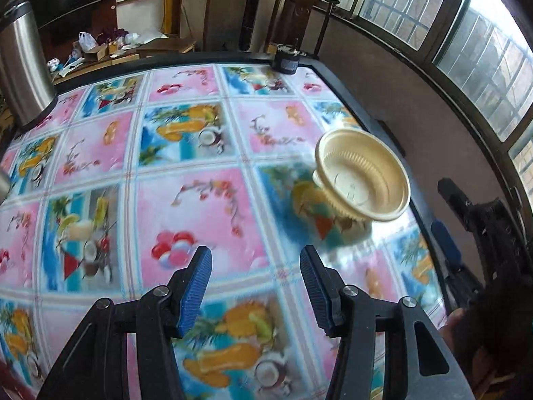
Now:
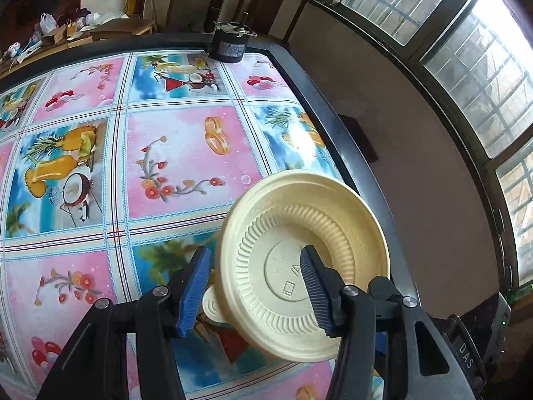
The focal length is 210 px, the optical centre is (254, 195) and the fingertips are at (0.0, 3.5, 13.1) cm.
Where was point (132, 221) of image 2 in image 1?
[255, 155]
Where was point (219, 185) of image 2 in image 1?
[302, 141]
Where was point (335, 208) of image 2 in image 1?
[372, 154]
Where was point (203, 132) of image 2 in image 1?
[286, 114]
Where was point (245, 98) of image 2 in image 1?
[305, 97]
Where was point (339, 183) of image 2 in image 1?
[374, 139]
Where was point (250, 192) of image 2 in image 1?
[322, 139]
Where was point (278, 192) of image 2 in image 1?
[337, 139]
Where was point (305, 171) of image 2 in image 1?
[352, 129]
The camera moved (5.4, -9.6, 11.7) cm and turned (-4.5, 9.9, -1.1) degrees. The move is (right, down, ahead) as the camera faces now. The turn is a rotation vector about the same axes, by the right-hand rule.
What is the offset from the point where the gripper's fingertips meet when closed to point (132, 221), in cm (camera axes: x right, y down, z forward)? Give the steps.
Match in image 1: (255, 155)
Lens distortion: too large to triangulate
Estimated depth ≈ 14.6 cm
Right of the camera ≈ -9.8 cm
Down from the camera ≈ 2.1 cm
From the fingertips = (right, down, depth) - fingertips = (-9.8, 2.1, 14.6) - (0.0, 3.5, 13.1) = (-9.8, -1.4, 1.5) cm
If I closed now, would that point be between the fingertips? no
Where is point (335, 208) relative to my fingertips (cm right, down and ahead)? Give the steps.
Match in image 1: (372, 154)
Lens distortion: too large to triangulate
Estimated depth ≈ 17.8 cm
Right of the camera ≈ 7.2 cm
Down from the camera ≈ 1.1 cm
From the fingertips = (right, down, depth) - fingertips = (7.2, 1.1, 17.8) - (0.0, 3.5, 13.1) = (7.2, -2.4, 4.7) cm
If I closed now, would that point be between the fingertips? no
